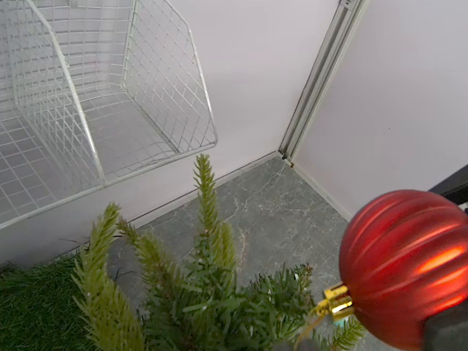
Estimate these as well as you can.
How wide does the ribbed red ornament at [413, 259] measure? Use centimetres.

5.1

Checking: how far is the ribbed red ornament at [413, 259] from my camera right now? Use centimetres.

11.6

